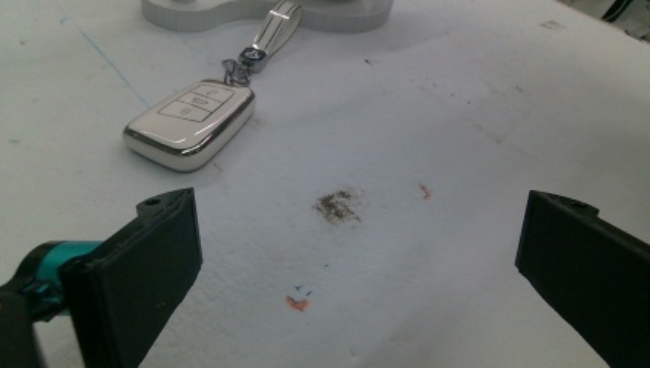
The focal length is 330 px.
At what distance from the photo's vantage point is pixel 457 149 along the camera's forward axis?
226 mm

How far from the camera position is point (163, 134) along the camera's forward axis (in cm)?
15.9

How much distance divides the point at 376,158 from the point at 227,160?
8.7cm

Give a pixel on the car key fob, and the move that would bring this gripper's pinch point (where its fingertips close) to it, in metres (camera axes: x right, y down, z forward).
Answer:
(190, 124), offset (-0.076, -0.037, 0.051)

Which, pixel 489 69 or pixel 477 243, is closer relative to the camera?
pixel 477 243

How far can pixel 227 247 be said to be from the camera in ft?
0.477

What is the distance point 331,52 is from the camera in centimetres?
27.6

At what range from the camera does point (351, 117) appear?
0.736ft

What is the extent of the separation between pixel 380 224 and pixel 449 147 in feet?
0.296

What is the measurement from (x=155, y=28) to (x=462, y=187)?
9.59 inches

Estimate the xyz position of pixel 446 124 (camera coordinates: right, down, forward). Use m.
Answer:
(0.088, -0.043, 0.242)

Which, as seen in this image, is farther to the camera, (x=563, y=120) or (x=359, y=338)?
(x=563, y=120)

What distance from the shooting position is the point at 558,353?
146 mm

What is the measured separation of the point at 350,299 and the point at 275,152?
0.296 ft

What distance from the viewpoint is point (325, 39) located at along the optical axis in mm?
290

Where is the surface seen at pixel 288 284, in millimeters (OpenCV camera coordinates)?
(-15, 42, 140)

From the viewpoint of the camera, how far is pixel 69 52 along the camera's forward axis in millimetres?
207

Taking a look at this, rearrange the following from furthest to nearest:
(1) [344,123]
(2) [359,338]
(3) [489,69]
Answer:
(3) [489,69], (1) [344,123], (2) [359,338]
